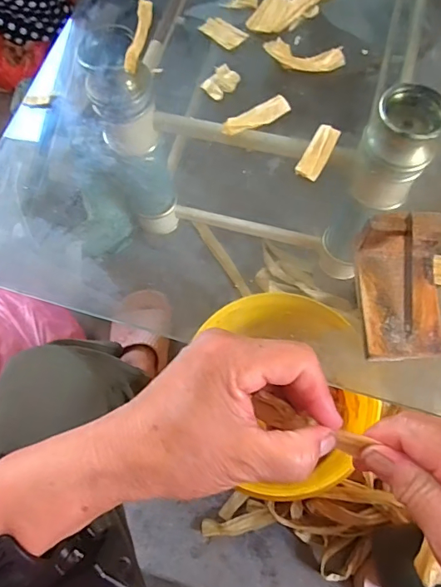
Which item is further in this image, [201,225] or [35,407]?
[201,225]

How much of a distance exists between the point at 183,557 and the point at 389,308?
588 mm

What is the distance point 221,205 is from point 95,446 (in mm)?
765

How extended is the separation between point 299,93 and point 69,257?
45.0 cm

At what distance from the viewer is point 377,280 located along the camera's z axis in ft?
1.268

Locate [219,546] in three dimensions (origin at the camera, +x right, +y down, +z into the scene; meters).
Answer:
(-0.002, 0.403, 0.741)

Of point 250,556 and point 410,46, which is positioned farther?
point 250,556

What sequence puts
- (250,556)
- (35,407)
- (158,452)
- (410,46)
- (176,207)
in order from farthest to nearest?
(176,207), (250,556), (410,46), (35,407), (158,452)

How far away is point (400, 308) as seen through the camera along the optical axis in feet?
1.233

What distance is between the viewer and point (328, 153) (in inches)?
17.79

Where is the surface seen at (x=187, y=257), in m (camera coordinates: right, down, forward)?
(-0.064, -0.070, 0.905)

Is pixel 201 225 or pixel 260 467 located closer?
pixel 260 467

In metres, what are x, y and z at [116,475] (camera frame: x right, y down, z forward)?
(-0.047, 0.082, 0.209)

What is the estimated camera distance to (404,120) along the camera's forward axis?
49.5cm

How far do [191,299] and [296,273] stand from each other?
21.1cm

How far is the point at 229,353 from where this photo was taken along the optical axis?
216 millimetres

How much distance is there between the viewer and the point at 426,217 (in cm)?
36.4

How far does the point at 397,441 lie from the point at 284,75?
0.402 meters

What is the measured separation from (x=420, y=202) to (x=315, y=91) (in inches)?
13.61

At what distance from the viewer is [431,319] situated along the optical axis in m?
0.377

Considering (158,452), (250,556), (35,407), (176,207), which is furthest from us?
(176,207)

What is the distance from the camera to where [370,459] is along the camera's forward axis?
0.761 feet

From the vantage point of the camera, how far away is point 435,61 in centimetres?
75.6
